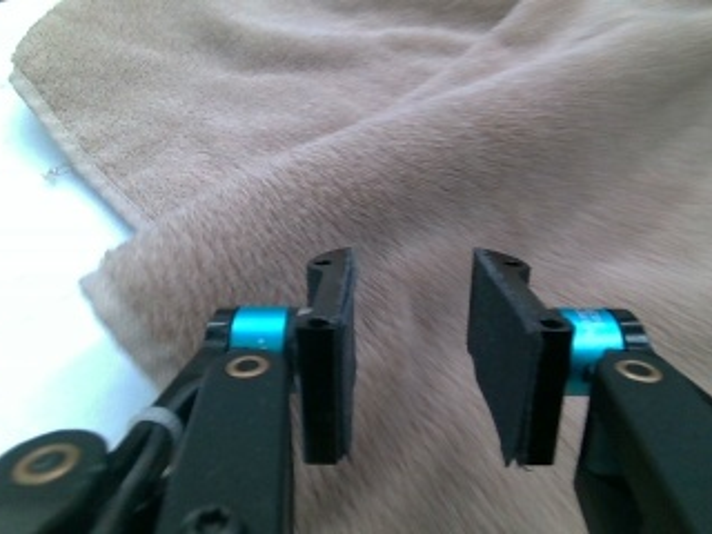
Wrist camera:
camera distance point (408, 54) minus point (470, 461) ... 12.3 cm.
camera range to point (16, 441) ... 14.0 cm.
measured depth of point (466, 455) ... 13.3 cm.
point (70, 147) vs point (512, 214) nearer ... Point (512, 214).
point (626, 114) to point (470, 461) dist ... 16.1 cm.
